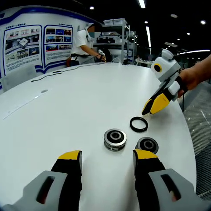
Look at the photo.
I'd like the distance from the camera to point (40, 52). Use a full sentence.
The camera's distance to point (40, 52) comes out to 143.8 cm.
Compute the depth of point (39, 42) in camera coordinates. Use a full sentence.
The range from the camera to point (39, 42) is 128.6 cm.
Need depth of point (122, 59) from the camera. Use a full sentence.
The camera's distance to point (122, 59) comes out to 213.6 cm.
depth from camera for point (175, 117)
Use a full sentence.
Seen from the camera, point (175, 117) lies at a depth of 23.3 cm.
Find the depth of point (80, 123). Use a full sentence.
In camera coordinates, point (80, 123) has a depth of 21.2 cm.
